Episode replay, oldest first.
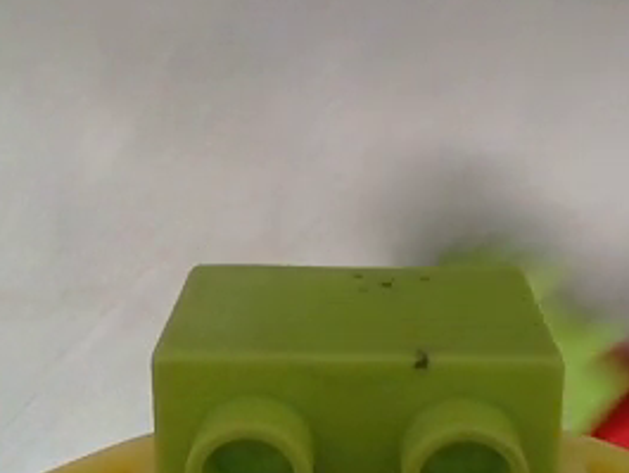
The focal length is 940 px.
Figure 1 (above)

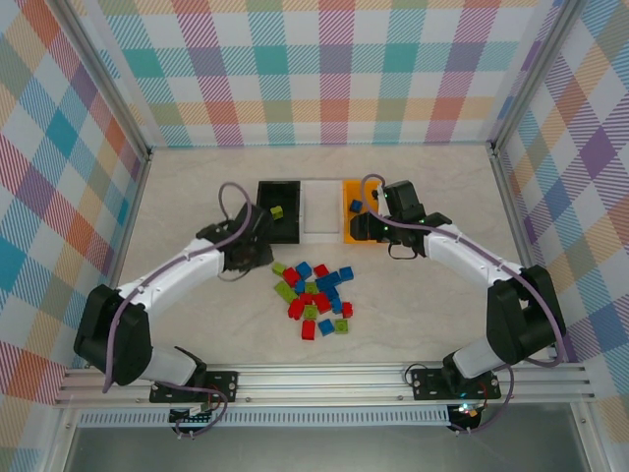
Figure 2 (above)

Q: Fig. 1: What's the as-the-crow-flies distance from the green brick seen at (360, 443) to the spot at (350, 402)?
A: 0.4 centimetres.
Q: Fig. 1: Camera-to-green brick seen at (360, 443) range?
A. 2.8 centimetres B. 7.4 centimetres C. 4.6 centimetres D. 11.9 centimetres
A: B. 7.4 centimetres
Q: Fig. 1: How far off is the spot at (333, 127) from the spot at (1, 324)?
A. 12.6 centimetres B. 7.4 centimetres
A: B. 7.4 centimetres
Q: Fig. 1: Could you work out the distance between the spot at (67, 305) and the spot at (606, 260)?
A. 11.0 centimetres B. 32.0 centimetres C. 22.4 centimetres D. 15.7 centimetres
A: A. 11.0 centimetres
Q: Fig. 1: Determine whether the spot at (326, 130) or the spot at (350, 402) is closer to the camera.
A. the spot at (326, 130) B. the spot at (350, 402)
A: B. the spot at (350, 402)
